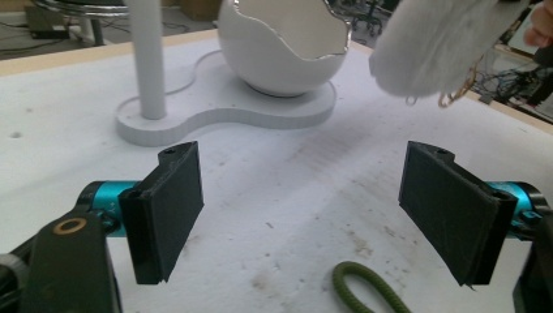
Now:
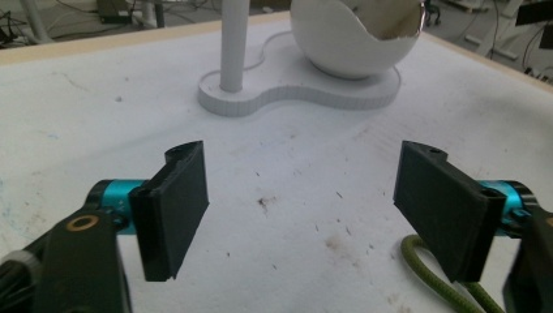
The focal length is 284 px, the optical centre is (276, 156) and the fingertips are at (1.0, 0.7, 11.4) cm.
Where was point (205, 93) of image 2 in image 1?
[122, 123]
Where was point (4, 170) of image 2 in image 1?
out of view
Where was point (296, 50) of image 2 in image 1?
[228, 70]
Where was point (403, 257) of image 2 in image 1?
[334, 288]
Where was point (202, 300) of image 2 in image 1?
out of view
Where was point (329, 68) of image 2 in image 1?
[262, 87]
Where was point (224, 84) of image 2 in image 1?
[145, 111]
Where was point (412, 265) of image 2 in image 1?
[342, 296]
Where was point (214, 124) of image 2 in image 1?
[134, 157]
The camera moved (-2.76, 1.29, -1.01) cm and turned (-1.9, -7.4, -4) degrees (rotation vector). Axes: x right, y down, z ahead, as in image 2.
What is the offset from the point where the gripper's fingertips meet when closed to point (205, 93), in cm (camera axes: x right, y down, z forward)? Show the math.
In image 1: (122, 123)
Lens distortion: small
With the camera's turn undone = (122, 123) rotated by (1.9, 7.4, 4) degrees = (169, 107)
Shift in x = 169 − 205 = -36 px
Pixels from centre = 169 − 276 = -107 px
Depth = (focal length × move right − pixels from centre × move ahead) / shift = (284 × (-2.76) − (-107) × (-1.01)) / (-36) = (-783.84 − 108.07) / (-36) = -891.91 / (-36) = 24.8 cm
Right of the camera = (x − centre x) × depth / focal length = (205 − 276) × 24.8 / 284 = -6.2 cm
Down from the camera = (y − centre y) × depth / focal length = (93 − 156) × 24.8 / 284 = -5.5 cm
Offset = (right, down, depth) − fingertips = (-6.2, -5.5, 24.8) − (1.0, 0.7, 11.4) = (-7.2, -6.2, 13.4) cm
Would closing now pinch that exact spot? no
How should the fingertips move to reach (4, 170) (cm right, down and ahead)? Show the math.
In image 1: out of view, so can't triangulate
Depth by eye ≈ 17.1 cm
Right of the camera = (x − centre x) × depth / focal length = (4 − 276) × 17.1 / 284 = -16.4 cm
Down from the camera = (y − centre y) × depth / focal length = (170 − 156) × 17.1 / 284 = 0.8 cm
Offset = (right, down, depth) − fingertips = (-16.4, 0.8, 17.1) − (1.0, 0.7, 11.4) = (-17.4, 0.1, 5.7) cm
Would closing now pinch that exact spot? no
